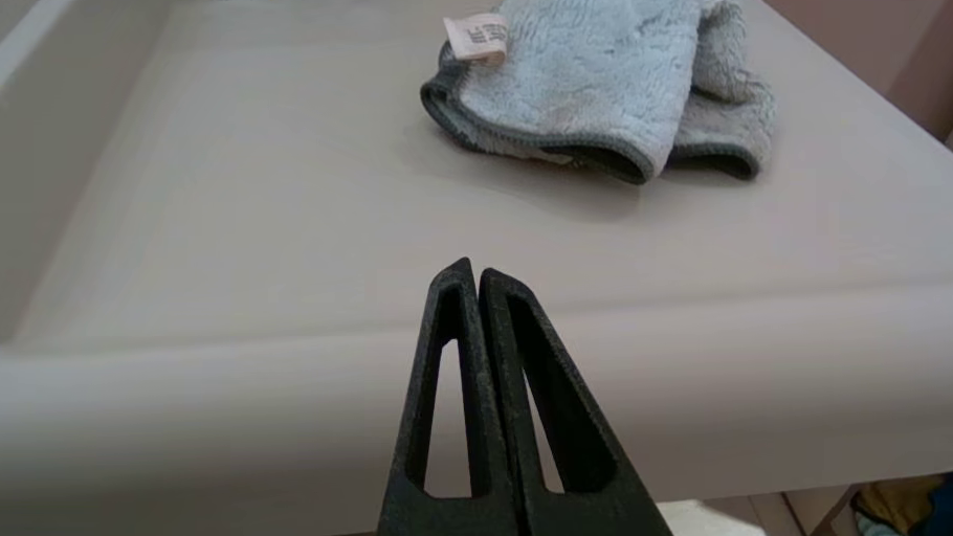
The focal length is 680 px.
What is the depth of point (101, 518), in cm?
21.3
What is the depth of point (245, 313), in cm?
22.7
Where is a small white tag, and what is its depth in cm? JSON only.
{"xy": [475, 31], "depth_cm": 26.4}
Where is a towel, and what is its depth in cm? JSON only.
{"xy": [620, 94], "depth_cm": 25.8}
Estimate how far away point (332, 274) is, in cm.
23.9
